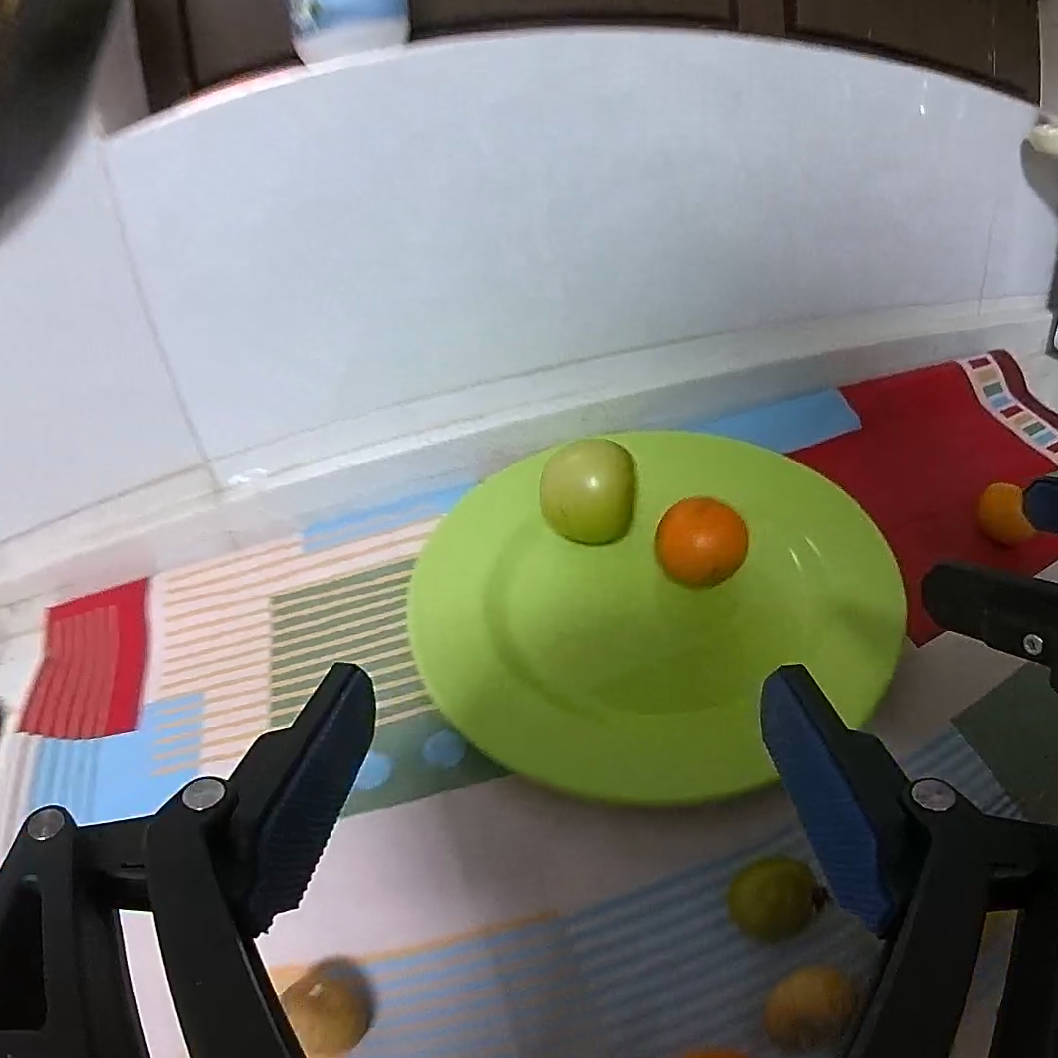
Is the green apple at x=588, y=479 narrow enough to grasp if the fingers open to 10 cm?
Yes

vertically in the picture, does the green apple at x=588, y=479 go down or up to reach the green plate at x=610, y=681?
Down

Is the big orange at x=704, y=542 narrow enough to fit between fingers that open to 2 cm?
No

With respect to the green apple at x=588, y=479, what is the relative position of the big orange at x=704, y=542 along the camera's left/right, up/down and forward/back axes?
Right 4.8 cm, down 2.8 cm, back 3.5 cm

